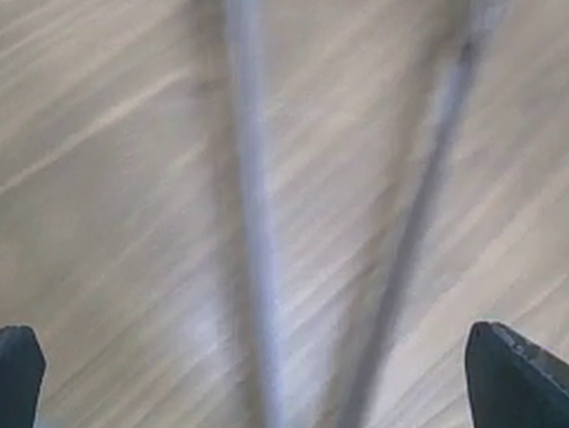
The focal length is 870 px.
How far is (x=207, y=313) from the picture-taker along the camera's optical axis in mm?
322

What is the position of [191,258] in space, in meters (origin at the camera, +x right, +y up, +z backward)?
(-0.035, -0.017, -0.324)

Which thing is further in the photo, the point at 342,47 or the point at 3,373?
the point at 342,47

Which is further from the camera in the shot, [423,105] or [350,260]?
[423,105]

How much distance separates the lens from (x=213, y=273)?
32.6cm

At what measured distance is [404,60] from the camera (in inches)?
14.63

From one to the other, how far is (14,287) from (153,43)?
0.350ft

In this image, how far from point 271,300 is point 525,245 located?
0.396 feet

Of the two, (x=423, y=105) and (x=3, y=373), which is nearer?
(x=3, y=373)

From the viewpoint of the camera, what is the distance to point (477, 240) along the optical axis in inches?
14.54

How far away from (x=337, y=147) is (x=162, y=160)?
7.3 cm

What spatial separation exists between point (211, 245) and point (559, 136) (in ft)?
0.56

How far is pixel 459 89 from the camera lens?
0.38m

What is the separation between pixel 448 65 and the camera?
1.242 feet

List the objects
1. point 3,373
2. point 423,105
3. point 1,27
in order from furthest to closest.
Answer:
point 423,105, point 1,27, point 3,373

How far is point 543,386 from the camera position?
11.3 cm

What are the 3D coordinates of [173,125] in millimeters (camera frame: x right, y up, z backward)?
(-42, 33, -330)

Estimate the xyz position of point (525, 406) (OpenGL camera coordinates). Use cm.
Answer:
(3.3, -2.6, -11.8)

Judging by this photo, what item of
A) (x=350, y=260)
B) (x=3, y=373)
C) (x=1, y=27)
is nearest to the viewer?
(x=3, y=373)

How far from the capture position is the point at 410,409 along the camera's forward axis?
345mm

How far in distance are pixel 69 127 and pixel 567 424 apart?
24.8 cm

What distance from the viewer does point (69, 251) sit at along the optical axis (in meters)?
0.31

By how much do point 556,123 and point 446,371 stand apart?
0.13 m
